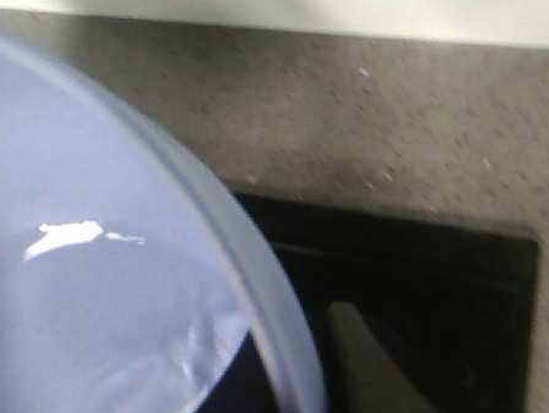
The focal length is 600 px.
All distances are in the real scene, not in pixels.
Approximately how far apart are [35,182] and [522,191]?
24.9 cm

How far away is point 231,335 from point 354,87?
238 mm

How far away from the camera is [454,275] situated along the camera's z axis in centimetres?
30.3

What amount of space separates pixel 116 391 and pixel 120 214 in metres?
0.044

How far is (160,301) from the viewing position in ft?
0.497

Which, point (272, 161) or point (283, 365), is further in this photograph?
point (272, 161)

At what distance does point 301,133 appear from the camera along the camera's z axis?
1.155 feet

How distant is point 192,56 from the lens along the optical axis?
38.6cm

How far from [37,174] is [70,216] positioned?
0.014 metres

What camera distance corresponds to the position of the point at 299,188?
34.2 cm

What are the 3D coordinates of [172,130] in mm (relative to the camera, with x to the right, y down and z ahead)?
(-63, -48, 376)

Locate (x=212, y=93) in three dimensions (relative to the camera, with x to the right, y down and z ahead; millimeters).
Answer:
(-38, -71, 375)

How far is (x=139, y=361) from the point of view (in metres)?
0.153

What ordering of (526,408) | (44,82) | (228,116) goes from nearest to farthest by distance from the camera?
(44,82), (526,408), (228,116)

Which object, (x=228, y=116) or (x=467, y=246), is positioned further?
(x=228, y=116)

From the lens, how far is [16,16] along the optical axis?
0.396 m

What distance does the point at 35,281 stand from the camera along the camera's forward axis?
15.6cm

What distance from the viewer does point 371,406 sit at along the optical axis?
79 mm

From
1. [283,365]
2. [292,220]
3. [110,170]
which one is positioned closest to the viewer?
[283,365]

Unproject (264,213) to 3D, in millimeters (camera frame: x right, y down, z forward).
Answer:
(-6, 4, 340)

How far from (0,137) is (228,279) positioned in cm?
7.6

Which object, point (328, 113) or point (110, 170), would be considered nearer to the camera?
point (110, 170)
